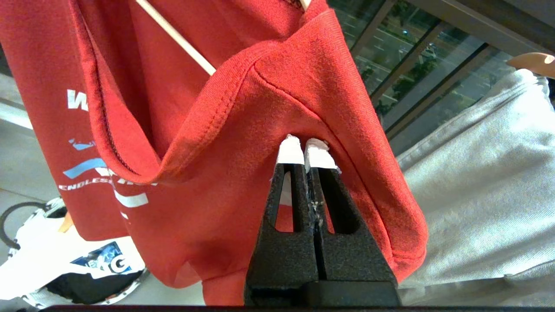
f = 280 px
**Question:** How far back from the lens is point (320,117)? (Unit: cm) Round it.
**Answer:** 13 cm.

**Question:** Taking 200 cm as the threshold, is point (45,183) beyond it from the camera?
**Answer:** No.

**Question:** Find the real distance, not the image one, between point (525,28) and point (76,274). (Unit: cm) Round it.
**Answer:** 125 cm.

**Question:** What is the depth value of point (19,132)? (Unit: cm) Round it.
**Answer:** 123 cm.

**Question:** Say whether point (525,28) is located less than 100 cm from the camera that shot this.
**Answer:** Yes.

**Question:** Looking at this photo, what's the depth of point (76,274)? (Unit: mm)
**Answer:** 770 mm.

